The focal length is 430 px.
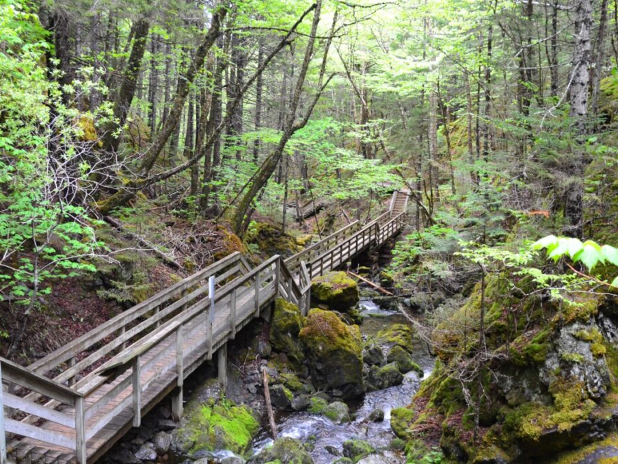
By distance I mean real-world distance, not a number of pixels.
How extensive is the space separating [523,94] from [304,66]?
6504mm

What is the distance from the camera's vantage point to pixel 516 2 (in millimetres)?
12469

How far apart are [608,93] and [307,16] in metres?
9.96

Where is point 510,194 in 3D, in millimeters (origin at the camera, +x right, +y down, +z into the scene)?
(4062, -752, 8689)

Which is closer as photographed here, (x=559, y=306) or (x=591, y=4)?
(x=559, y=306)

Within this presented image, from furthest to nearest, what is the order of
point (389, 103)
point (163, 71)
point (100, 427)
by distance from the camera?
point (389, 103)
point (163, 71)
point (100, 427)

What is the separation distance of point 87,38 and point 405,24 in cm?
1370

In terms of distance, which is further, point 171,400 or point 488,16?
point 488,16

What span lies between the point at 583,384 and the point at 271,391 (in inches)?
216

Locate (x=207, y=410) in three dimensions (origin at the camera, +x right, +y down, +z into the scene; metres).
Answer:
(-1.76, 3.08, 7.32)

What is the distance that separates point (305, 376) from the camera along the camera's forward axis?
31.5 ft

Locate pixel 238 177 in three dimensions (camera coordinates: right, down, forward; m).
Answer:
(-2.48, -1.92, 14.96)

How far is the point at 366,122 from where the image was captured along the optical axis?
2118 cm

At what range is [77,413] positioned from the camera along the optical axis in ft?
16.3

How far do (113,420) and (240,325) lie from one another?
3417 mm

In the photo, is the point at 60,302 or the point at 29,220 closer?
the point at 29,220

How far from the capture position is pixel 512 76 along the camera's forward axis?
13817mm

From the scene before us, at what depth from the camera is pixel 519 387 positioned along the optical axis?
577cm

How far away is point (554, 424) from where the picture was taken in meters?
5.07

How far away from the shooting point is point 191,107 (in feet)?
60.7

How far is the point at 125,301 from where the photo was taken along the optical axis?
8774 millimetres

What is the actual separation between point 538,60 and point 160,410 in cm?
1378

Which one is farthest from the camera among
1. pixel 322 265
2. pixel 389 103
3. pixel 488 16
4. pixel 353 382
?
pixel 389 103
